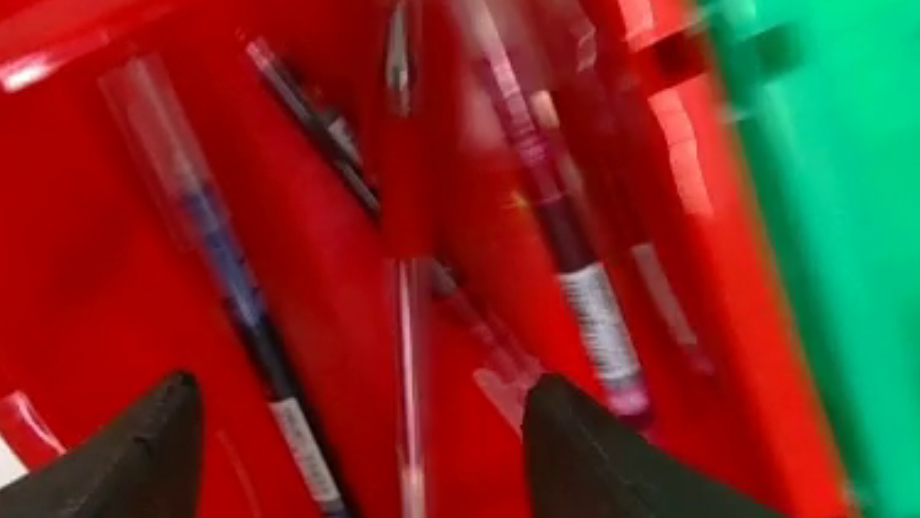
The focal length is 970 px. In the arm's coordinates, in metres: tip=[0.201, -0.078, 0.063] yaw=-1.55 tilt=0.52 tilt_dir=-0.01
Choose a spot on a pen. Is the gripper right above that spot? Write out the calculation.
Pen: at (143, 99)
Going straight down, the gripper lands at: (359, 243)
Error right in the picture ~ -0.044 m
Error up in the picture ~ 0.035 m
Picture right, in the arm's axes = (cos(yaw), sin(yaw)) = (cos(-1.55), sin(-1.55)) = (0.021, -1.000)
Picture up, in the arm's axes = (-sin(yaw), cos(yaw)) = (1.000, 0.021)
Move = error right * picture right + error up * picture up = -0.044 * (0.021, -1.000) + 0.035 * (1.000, 0.021) = (0.034, 0.045) m
New position = tip + move = (0.201, -0.078) + (0.034, 0.045) = (0.235, -0.033) m
Distance to move = sqrt(0.034**2 + 0.045**2) = 0.056 m
Lined up (within 0.02 m)? 0.056 >= 0.02, so no
